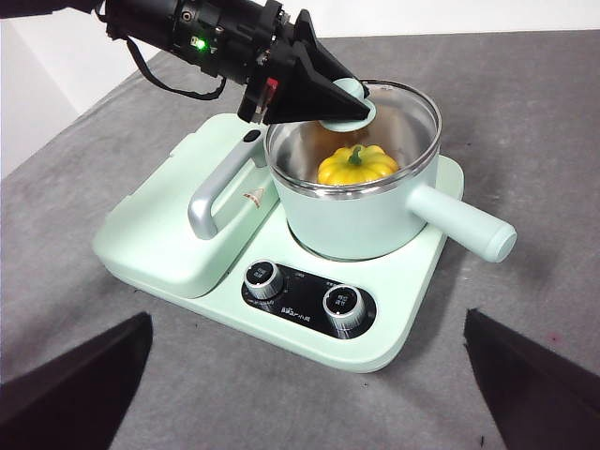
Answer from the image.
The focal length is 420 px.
(1) Which of these two is further from the camera: the counter at pixel (526, 121), the point at (44, 221)?
Solution: The point at (44, 221).
(2) the depth at the lid at pixel (399, 117)? Roughly is fine.
Solution: About 15 in from the camera.
(3) What distance is the point at (456, 100) from the camera at? Roughly is fine.
Solution: Somewhere near 24 in.
(4) Is the point at (457, 367) farther from the camera than the point at (229, 91), or is it the other way around?
Solution: I'd go with the point at (229, 91).
(5) What's the range from the camera to the point at (515, 399)? Roughly is fine.
Solution: It's about 4 in away.
(6) The point at (378, 243) is how far from the camera? Roughly is fine.
Solution: Roughly 15 in from the viewpoint.
(7) What's the camera depth reading for the point at (566, 103)? Roughly is fine.
Solution: 21 in, roughly.
